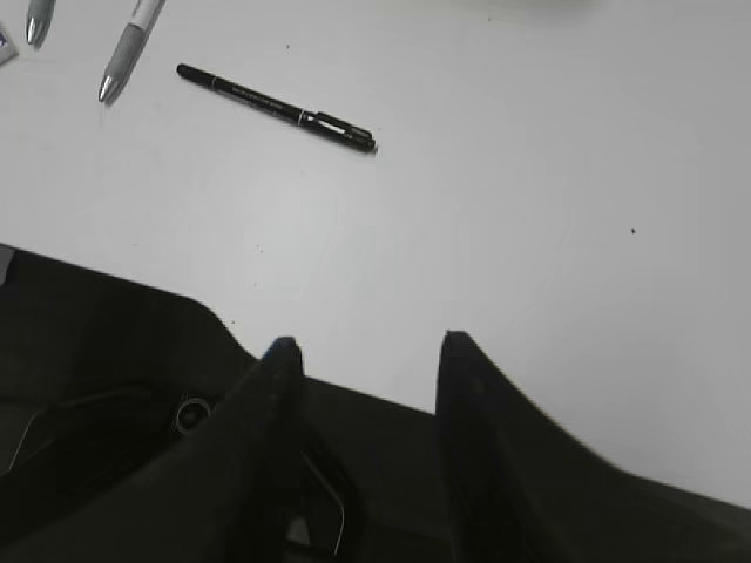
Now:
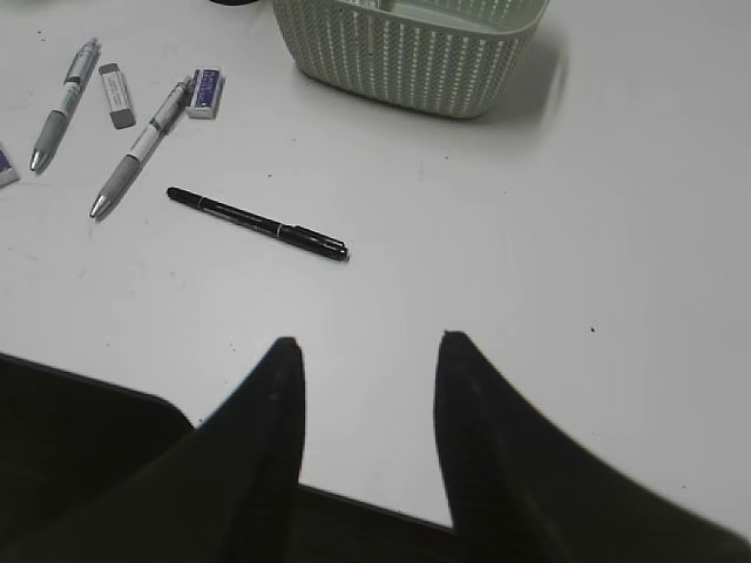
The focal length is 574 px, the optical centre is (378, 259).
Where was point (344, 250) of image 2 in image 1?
[371, 142]
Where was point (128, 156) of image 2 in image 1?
[130, 26]
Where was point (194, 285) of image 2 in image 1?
[214, 179]
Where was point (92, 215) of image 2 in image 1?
[100, 98]
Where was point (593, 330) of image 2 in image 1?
[634, 232]
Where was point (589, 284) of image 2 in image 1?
[636, 181]
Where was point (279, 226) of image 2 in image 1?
[301, 113]
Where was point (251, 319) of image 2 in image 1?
[275, 217]
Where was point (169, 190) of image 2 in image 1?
[179, 68]
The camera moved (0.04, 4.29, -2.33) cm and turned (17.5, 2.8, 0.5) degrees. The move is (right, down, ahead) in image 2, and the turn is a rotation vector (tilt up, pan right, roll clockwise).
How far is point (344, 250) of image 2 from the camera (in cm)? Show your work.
Same point in image 1: (371, 142)
Lens distortion: small
Corrected for the turn = (371, 142) rotated by (-17.5, -2.8, -0.5) degrees = (343, 319)
Disparity in y = 319 - 250 = 69 px
Pixels from centre = 319 - 259 = 60 px
Depth = (focal length · move down - pixels from centre · move ahead) / disparity = (574 · 4.29 - 60 · (-2.33)) / 69 = (2462.46 - (-139.8)) / 69 = 2602.26 / 69 = 37.7 cm
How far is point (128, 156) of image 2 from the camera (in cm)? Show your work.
Same point in image 1: (130, 26)
Lens distortion: small
Corrected for the turn = (130, 26) rotated by (-17.5, -2.8, -0.5) degrees = (114, 212)
Disparity in y = 212 - 156 = 56 px
Pixels from centre = 212 - 259 = -47 px
Depth = (focal length · move down - pixels from centre · move ahead) / disparity = (574 · 4.29 - (-47) · (-2.33)) / 56 = (2462.46 - 109.51) / 56 = 2352.95 / 56 = 42.0 cm
